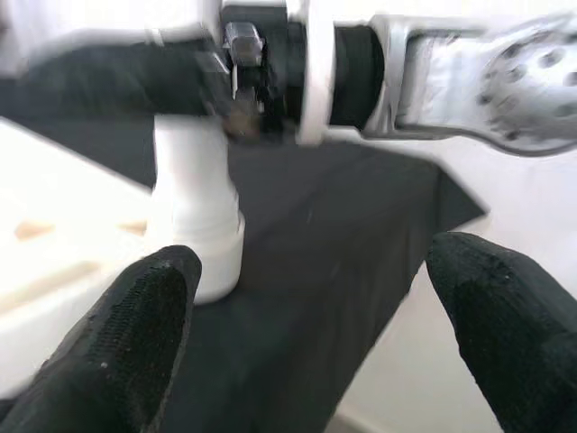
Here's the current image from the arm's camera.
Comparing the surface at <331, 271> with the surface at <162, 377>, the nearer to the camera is the surface at <162, 377>.
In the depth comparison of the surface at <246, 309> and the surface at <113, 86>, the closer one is the surface at <113, 86>.
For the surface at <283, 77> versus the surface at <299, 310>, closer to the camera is the surface at <283, 77>.
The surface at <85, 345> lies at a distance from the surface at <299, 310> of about 17.9 centimetres.
